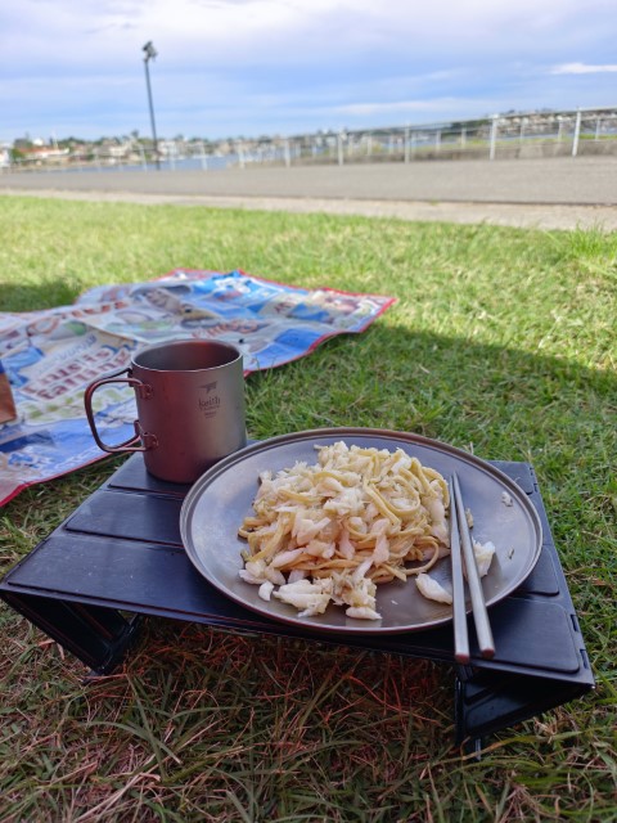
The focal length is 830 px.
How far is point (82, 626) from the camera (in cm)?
54.9
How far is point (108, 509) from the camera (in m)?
0.579
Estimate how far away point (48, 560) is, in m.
0.533
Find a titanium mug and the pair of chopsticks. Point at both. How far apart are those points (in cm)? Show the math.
Titanium mug: pixel (181, 406), depth ≈ 58.6 cm
Pair of chopsticks: pixel (472, 580), depth ≈ 45.5 cm
Difference in the image plane ≈ 20.3 cm
Depth difference = 58.6 - 45.5 = 13.1 cm
Total distance = √(difference in the image plane² + depth difference²) = √(20.3² + 13.1²) = 24.2 cm
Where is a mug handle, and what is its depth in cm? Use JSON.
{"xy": [138, 427], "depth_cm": 61.0}
